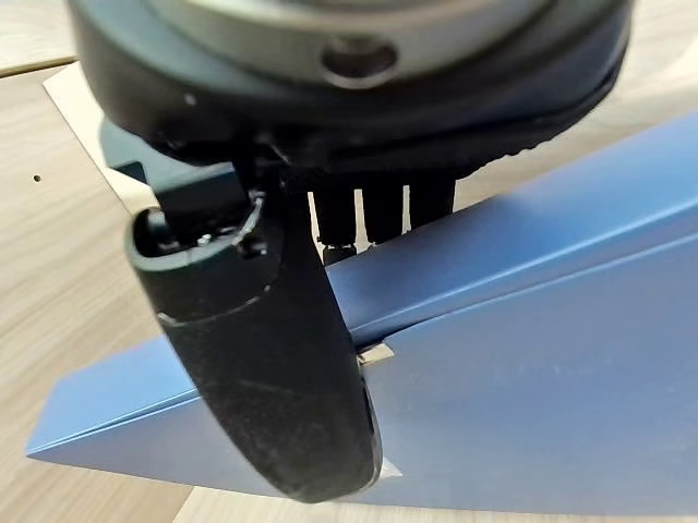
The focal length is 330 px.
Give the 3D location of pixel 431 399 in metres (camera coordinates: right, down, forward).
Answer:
(0.026, 0.040, 0.103)

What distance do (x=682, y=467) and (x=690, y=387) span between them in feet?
0.224

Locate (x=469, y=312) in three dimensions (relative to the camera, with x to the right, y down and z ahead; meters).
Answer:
(0.028, 0.010, 0.077)

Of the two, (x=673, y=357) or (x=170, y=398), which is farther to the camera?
(x=170, y=398)

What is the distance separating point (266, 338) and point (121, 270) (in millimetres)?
373

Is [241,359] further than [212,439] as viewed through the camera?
No

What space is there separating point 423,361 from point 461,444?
0.056 meters

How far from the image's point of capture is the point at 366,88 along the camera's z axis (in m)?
0.045

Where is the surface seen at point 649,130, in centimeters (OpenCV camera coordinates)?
(7.0, -3.3, 7.7)

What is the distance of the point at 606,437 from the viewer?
11.3 cm

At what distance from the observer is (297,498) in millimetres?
97

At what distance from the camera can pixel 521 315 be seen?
0.251 feet

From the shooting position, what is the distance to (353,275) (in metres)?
0.098

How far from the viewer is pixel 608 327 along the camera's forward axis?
0.078 meters

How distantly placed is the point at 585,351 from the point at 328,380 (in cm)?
6.5

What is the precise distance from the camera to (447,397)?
0.101 meters

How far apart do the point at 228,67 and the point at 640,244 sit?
0.077 meters

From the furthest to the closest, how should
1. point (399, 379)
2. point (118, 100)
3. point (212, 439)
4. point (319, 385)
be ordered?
1. point (212, 439)
2. point (399, 379)
3. point (319, 385)
4. point (118, 100)

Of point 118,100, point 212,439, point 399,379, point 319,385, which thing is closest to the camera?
point 118,100

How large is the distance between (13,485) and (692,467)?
0.419 m

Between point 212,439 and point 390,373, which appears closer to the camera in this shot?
point 390,373

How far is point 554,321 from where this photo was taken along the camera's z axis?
0.253 feet

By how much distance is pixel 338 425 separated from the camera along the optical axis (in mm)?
79
